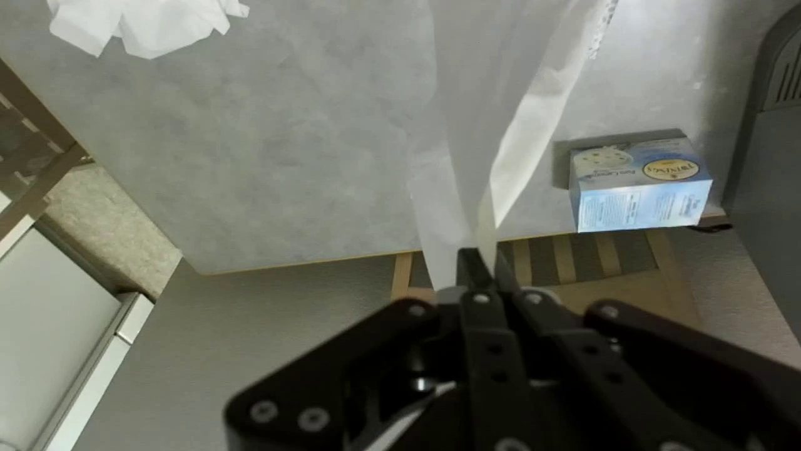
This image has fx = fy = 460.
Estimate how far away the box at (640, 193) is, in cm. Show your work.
Real span ≈ 10.0 cm
Edges: (637, 142), (643, 228)
Span in pixels = √((643 - 637)² + (228 - 142)²) = 86 px
Distance = focal length · real span / span in pixels = 460 · 10.0 / 86 = 53.5 cm
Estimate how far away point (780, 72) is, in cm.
43.8
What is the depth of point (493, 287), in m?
0.14
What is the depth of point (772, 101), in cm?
45.8
